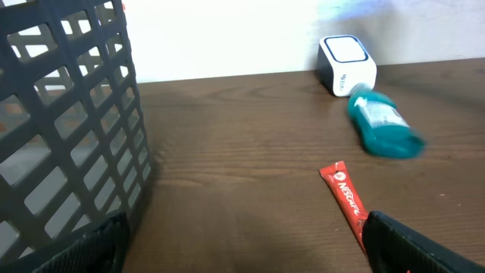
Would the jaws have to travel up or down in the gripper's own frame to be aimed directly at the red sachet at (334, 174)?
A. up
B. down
B
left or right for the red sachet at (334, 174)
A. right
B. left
A
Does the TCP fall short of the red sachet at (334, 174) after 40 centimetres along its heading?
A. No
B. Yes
A
